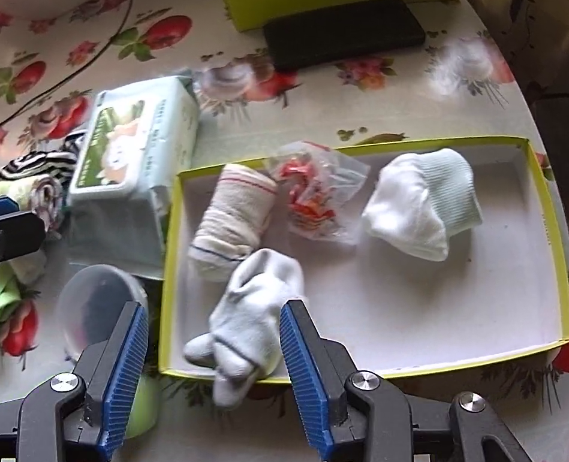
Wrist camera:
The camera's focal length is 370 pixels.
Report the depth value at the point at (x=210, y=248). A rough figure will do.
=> 24 cm
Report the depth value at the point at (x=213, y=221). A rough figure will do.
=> 25 cm
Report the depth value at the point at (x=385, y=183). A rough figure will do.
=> 24 cm
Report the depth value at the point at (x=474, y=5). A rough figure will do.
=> 35 cm
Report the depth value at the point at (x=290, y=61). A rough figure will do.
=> 33 cm
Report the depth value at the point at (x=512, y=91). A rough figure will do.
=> 29 cm
